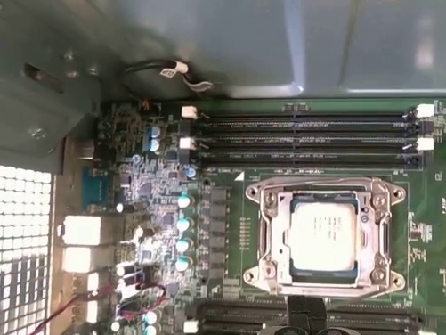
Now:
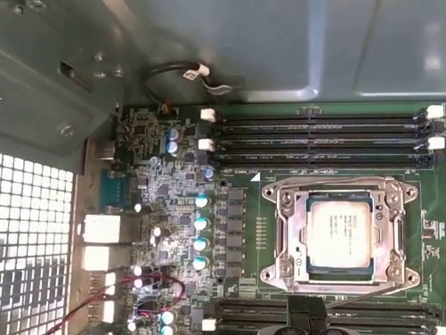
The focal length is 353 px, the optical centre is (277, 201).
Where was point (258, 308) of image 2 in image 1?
[241, 309]
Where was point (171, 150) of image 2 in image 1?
[153, 148]
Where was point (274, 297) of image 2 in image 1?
[258, 298]
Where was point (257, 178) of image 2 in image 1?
[241, 177]
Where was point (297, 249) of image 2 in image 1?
[281, 251]
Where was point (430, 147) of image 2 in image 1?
[419, 148]
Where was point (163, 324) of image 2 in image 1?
[147, 324]
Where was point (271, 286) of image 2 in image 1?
[254, 287]
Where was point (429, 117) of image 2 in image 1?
[419, 115]
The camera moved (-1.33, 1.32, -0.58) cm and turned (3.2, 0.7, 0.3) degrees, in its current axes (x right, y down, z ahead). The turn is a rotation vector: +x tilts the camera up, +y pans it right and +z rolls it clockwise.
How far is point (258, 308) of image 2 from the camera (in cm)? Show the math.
Same point in image 1: (241, 309)
Lens distortion: small
Without the rotation = (241, 309) rotated by (-3.2, -0.7, -0.3) degrees = (237, 331)
Disparity in y = 331 - 308 = 23 px
Pixels from centre = 331 - 201 = 130 px
Depth = (focal length * move down - pixels from centre * move ahead) / disparity = (353 * 1.32 - 130 * (-0.58)) / 23 = (465.96 - (-75.4)) / 23 = 541.36 / 23 = 23.5 cm
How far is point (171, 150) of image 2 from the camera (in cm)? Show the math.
Same point in image 1: (153, 148)
Lens distortion: small
Without the rotation = (153, 148) rotated by (-3.2, -0.7, -0.3) degrees = (149, 168)
Disparity in x = 149 - 171 = -22 px
Pixels from centre = 149 - 277 = -128 px
Depth = (focal length * move right - pixels from centre * move ahead) / disparity = (353 * (-1.33) - (-128) * (-0.58)) / (-22) = (-469.49 - 74.24) / (-22) = -543.73 / (-22) = 24.7 cm
